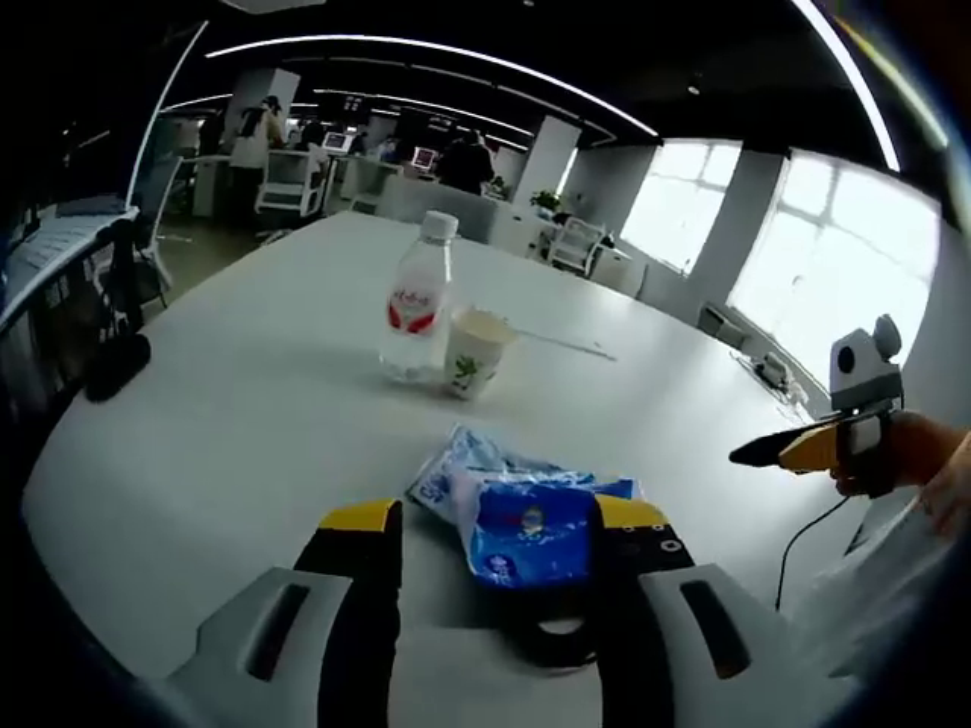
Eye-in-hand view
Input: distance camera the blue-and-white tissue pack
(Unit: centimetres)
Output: Roughly 18.3 cm
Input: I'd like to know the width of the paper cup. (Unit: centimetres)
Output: Roughly 5.5 cm
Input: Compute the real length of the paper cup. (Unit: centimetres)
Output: Roughly 9.7 cm
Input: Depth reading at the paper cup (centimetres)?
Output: Roughly 31.5 cm
